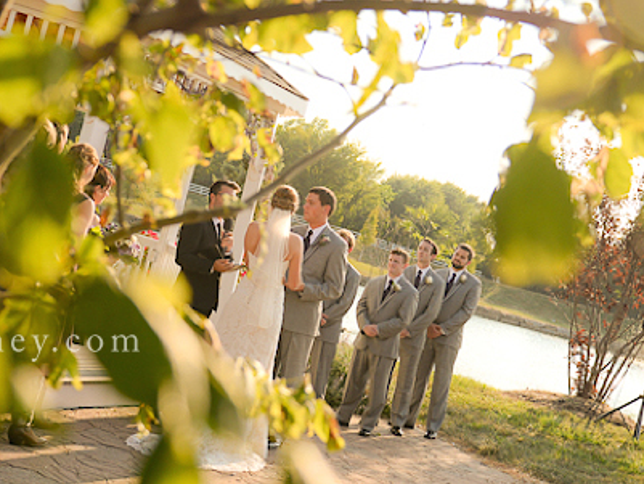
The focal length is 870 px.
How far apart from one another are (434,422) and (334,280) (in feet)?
10.3

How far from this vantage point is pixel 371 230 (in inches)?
598

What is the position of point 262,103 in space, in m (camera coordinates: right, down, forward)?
(-0.13, -0.31, 1.91)

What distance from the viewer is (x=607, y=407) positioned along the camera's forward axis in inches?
664

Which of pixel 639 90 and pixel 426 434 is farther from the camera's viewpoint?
pixel 426 434

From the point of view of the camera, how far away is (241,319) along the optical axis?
7036 millimetres

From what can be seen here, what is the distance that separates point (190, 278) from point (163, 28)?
6.42 m

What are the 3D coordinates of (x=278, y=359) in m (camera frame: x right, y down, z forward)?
(-0.44, 1.17, 9.07)

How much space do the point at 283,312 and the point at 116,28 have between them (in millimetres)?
7344

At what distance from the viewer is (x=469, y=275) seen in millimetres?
10261

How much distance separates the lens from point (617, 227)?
15666 mm

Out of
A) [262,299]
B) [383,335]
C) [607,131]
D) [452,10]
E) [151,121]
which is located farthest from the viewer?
[383,335]

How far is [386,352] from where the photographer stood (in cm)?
970

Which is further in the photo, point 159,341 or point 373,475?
point 373,475

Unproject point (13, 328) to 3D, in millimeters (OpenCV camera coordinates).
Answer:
(-306, 84, 887)

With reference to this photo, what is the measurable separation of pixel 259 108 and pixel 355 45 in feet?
1.66

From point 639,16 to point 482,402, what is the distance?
13.5 metres

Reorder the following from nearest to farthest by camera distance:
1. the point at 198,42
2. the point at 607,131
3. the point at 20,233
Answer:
the point at 20,233
the point at 607,131
the point at 198,42

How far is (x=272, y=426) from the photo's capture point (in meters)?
1.25

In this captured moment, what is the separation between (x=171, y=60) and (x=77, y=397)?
247 inches

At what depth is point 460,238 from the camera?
1112 centimetres

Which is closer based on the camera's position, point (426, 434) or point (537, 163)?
point (537, 163)

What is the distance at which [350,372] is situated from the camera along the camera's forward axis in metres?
10.2
